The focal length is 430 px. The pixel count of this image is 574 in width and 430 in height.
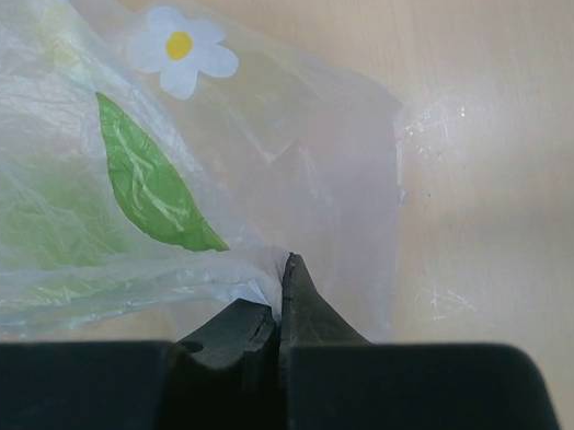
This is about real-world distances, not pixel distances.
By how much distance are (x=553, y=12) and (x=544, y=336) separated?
6.67 inches

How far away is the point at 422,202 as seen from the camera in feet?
0.762

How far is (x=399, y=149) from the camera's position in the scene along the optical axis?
0.761ft

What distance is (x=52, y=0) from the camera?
0.848ft

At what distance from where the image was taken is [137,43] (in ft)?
0.816

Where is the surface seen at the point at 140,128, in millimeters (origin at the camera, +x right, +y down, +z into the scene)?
(-85, -50, 253)

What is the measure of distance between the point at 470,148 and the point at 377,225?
64 millimetres

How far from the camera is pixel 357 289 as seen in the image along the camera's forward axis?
9.44 inches

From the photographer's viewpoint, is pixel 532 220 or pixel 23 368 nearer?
pixel 23 368

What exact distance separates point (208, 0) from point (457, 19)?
0.138m

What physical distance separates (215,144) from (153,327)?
11.6 cm

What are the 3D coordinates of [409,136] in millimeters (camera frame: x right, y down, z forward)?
(66, -43, 231)

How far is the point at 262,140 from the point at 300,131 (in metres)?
0.022

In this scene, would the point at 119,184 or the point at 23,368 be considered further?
the point at 119,184

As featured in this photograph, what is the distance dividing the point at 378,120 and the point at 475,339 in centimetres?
13.1

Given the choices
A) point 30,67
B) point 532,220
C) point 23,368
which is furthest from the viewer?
point 30,67

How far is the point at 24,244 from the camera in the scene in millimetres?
277

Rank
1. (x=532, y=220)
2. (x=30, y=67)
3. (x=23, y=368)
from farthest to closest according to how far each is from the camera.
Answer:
(x=30, y=67), (x=532, y=220), (x=23, y=368)

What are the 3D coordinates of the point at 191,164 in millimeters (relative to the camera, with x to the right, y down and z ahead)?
(-55, -29, 251)

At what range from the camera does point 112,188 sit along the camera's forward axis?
0.855 feet

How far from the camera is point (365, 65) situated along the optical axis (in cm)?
23.3

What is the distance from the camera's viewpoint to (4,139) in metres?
0.274
